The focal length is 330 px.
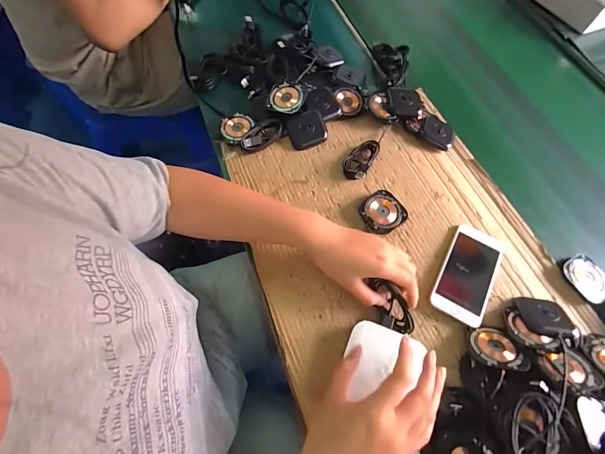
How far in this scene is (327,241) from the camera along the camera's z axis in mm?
380

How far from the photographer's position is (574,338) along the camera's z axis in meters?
0.386

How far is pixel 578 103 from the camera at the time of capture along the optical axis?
2.100ft

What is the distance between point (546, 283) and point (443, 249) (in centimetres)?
14.5

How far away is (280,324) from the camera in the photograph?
0.416 metres

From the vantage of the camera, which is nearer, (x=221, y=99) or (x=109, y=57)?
(x=221, y=99)

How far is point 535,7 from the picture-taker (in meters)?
0.742

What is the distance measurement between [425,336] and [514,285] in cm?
14.6

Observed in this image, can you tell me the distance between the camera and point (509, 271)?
0.455 m

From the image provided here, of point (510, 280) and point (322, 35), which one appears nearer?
point (510, 280)

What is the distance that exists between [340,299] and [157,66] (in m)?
0.712

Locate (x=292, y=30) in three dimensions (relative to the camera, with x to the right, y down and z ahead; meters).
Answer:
(-0.021, -0.385, 0.655)

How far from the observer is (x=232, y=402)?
0.425 m

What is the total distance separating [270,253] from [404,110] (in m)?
0.324

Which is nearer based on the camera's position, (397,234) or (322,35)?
(397,234)

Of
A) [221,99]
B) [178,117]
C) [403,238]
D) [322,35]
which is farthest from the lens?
[178,117]

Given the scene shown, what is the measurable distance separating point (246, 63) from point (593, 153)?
0.645m

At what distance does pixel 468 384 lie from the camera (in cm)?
37.6

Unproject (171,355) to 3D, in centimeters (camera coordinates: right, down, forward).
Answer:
(-11.9, 11.8, 30.6)

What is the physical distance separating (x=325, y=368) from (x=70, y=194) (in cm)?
31.3

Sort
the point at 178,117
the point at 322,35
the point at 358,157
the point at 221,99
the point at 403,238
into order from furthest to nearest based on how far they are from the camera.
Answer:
the point at 178,117 > the point at 322,35 > the point at 221,99 > the point at 358,157 > the point at 403,238

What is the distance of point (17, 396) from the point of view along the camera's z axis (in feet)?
0.633

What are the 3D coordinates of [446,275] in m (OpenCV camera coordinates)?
(0.188, 0.063, 0.437)
